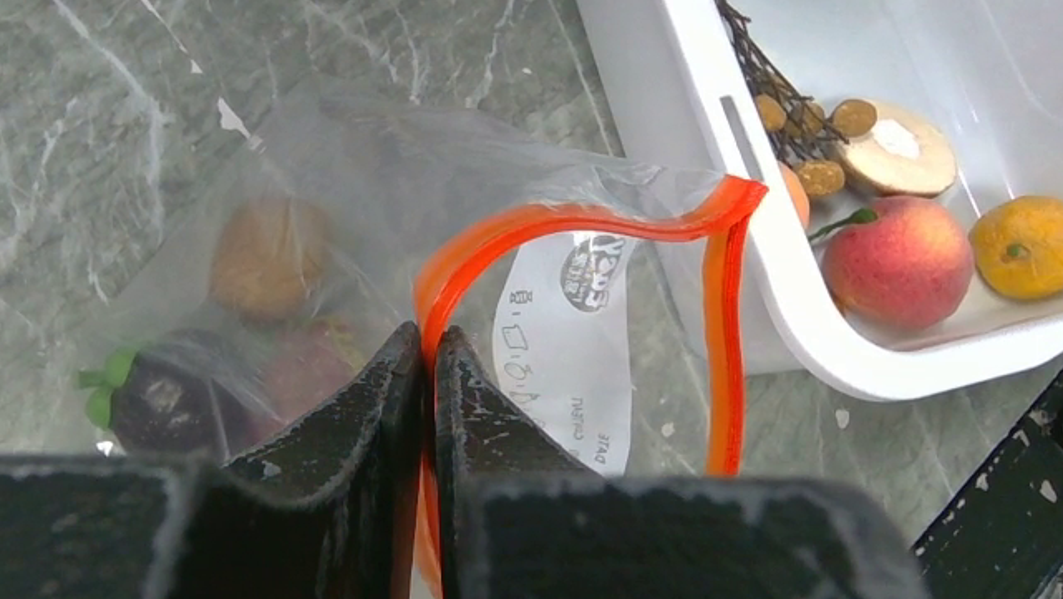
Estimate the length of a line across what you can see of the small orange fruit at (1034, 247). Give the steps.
Actual size ≈ 5.6 cm
Opposite edges: (1011, 202), (1057, 292)
Size in the image = √((1057 − 1011)² + (292 − 202)²) = 101 px
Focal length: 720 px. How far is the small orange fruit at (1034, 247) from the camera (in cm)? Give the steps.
Distance from the camera = focal length × actual size ÷ size in the image = 720 × 5.6 ÷ 101 = 39.9 cm
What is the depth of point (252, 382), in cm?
35.6
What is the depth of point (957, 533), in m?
0.39
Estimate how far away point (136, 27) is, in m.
0.41
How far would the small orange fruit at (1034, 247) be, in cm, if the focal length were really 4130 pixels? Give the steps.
Distance from the camera = focal length × actual size ÷ size in the image = 4130 × 5.6 ÷ 101 = 229.0 cm
